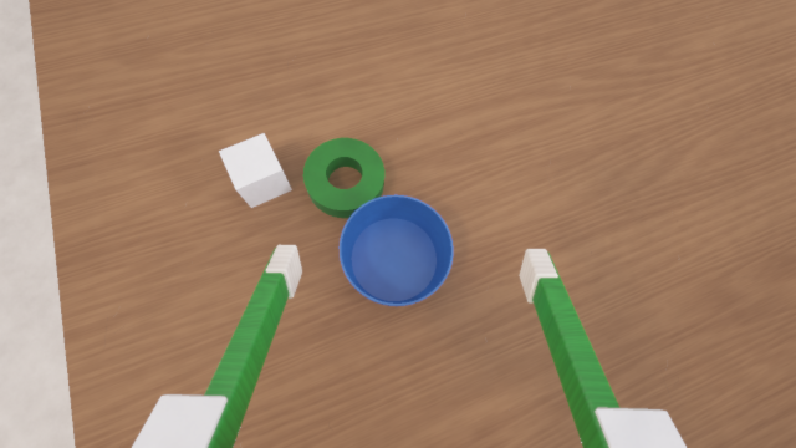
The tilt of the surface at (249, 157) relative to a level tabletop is 0°.
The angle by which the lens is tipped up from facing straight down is 20°.
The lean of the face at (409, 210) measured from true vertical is 11°.
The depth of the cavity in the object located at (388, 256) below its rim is 3 centimeters.
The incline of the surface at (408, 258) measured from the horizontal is 0°.
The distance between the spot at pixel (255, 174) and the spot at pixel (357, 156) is 9 centimeters.
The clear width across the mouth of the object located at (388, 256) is 8 centimeters.
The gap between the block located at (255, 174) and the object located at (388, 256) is 7 centimeters.
